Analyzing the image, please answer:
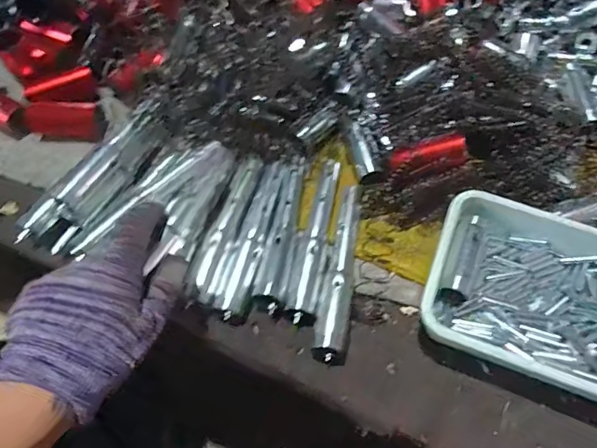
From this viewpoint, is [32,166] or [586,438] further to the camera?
[32,166]

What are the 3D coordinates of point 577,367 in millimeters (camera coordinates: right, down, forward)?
(199, 102, 318)

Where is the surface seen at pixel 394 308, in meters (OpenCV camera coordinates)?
(0.077, 0.066, 0.364)

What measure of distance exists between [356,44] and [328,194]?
0.152 m

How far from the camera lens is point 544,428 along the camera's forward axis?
32.2 centimetres

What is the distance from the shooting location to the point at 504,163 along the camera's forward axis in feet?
1.258

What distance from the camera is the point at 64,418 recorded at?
26.3 centimetres

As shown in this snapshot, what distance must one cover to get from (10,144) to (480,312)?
1.442 feet

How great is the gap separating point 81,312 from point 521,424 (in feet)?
0.985

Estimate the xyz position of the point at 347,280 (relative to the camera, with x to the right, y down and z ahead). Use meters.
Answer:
(0.039, 0.045, 0.364)

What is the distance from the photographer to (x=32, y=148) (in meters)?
0.447

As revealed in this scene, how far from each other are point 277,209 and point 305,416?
22.56 inches

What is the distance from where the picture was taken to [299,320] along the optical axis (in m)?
0.353

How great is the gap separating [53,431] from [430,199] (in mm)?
302

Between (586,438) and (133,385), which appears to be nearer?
(586,438)

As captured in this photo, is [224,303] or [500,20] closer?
[224,303]

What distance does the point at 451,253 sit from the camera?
35.4cm

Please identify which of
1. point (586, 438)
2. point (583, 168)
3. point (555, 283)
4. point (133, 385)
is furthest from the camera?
point (133, 385)

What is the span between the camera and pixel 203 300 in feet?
1.176

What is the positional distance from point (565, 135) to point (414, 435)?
0.284m

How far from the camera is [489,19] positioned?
0.443 m

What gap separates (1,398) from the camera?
25.6cm

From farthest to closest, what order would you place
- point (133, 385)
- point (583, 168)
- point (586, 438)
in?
point (133, 385), point (583, 168), point (586, 438)
